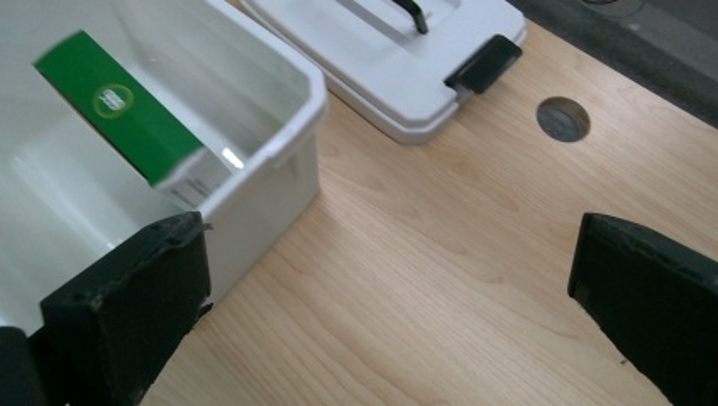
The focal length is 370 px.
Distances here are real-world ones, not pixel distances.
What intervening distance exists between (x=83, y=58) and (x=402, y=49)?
0.232 metres

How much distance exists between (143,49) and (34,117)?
10.4cm

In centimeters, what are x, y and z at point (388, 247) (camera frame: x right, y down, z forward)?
(2.4, 3.4, 28.6)

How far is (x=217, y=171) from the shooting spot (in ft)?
0.541

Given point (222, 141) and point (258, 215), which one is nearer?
point (258, 215)

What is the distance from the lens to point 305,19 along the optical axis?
330 mm

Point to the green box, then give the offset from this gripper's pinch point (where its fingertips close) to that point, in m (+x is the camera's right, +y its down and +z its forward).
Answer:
[119,105], offset (-0.115, -0.052, 0.050)

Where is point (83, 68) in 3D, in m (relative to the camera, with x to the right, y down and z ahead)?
(-0.126, -0.063, 0.168)

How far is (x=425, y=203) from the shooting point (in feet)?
0.985

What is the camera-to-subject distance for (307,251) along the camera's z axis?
284 mm

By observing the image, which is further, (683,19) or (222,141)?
(683,19)

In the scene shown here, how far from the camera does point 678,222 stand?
300 millimetres

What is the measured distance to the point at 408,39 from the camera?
32.2 centimetres

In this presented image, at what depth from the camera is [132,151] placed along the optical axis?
0.155m

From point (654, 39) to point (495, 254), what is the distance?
4.467 ft

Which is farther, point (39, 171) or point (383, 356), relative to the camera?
point (39, 171)

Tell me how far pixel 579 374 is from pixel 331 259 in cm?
19.5

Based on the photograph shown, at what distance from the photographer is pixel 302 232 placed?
28.9 cm
